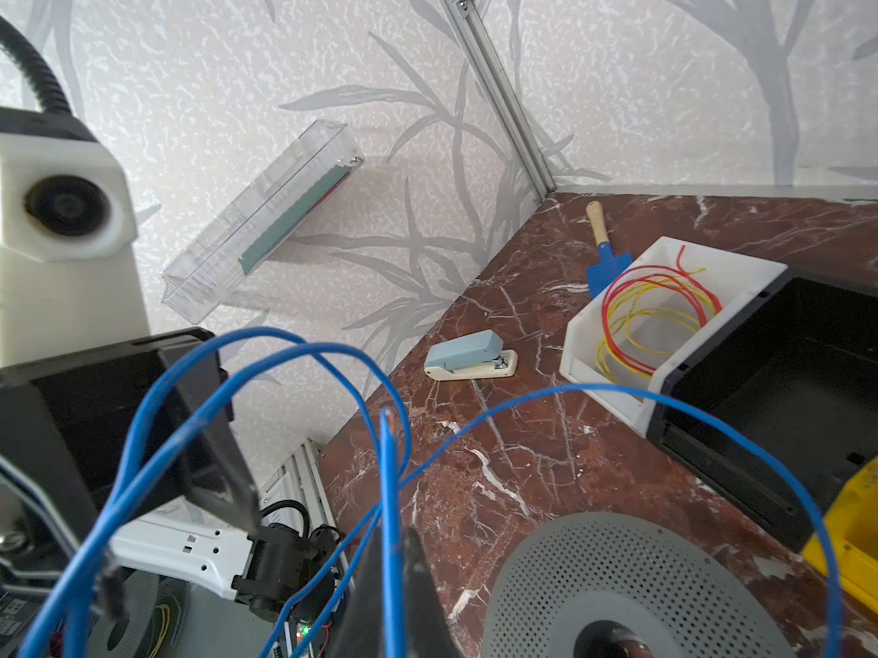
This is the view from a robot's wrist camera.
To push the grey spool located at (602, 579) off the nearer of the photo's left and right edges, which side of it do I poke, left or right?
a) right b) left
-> b
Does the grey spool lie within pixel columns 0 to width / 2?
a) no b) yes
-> a
